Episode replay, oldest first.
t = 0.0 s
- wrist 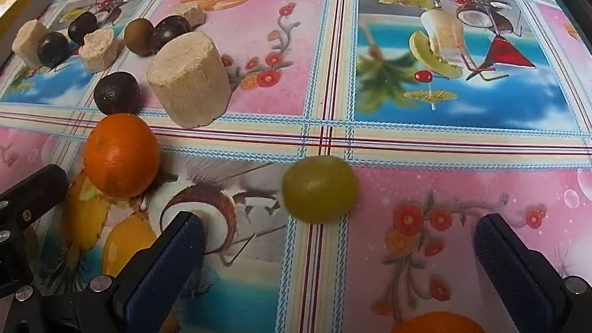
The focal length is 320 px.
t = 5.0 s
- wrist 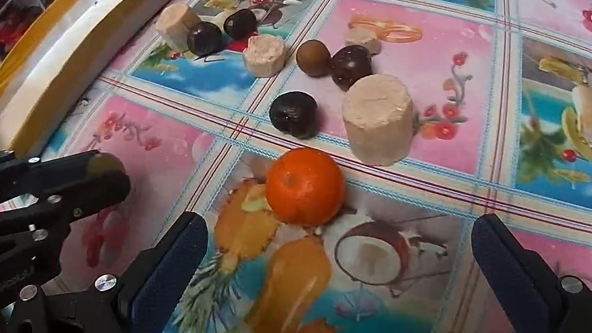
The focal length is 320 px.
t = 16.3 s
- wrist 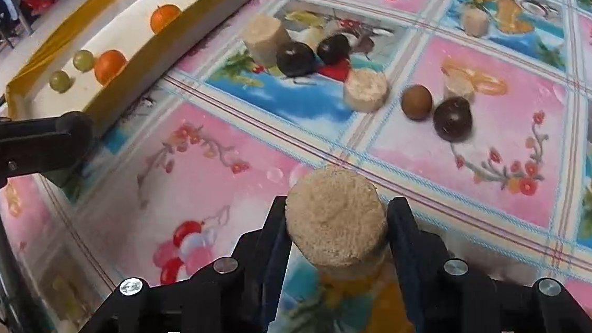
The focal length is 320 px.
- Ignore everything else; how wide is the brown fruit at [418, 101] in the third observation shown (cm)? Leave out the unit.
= 2.1
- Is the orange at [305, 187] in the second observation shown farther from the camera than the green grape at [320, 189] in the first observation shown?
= yes
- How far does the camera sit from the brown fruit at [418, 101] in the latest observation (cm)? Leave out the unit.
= 19.3
